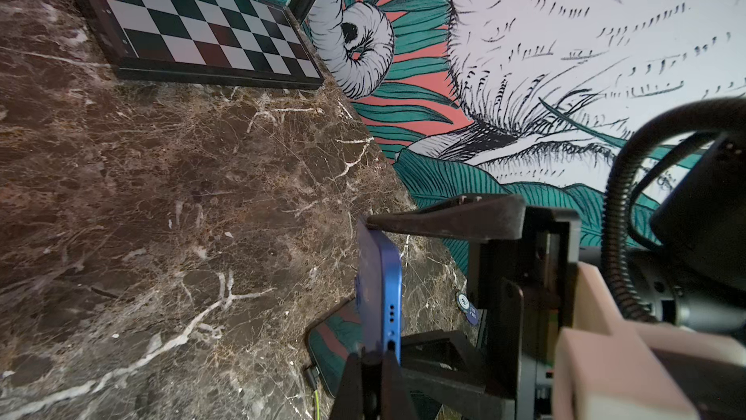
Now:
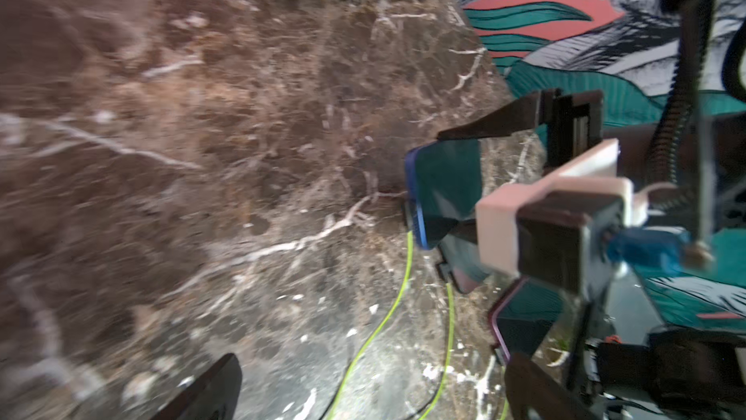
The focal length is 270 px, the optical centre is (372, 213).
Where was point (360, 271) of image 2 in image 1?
[193, 401]
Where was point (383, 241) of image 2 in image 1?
[233, 354]
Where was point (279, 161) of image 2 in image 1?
[87, 276]
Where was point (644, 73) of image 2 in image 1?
[494, 166]
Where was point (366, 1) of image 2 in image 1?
[244, 96]
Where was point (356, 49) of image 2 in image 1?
[226, 141]
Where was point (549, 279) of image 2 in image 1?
moved
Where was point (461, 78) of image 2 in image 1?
[348, 165]
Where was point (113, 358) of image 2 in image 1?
out of view
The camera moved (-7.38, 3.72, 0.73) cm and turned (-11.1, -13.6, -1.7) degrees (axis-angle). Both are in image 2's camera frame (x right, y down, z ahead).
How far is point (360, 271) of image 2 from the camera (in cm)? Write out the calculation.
In image 1: (193, 401)
Lens distortion: small, but non-square pixels can throw off triangulation
Depth by eye ≈ 24.6 cm
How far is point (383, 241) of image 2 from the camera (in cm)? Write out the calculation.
In image 1: (233, 354)
Lens distortion: small, but non-square pixels can throw off triangulation
Depth by eye ≈ 26.8 cm
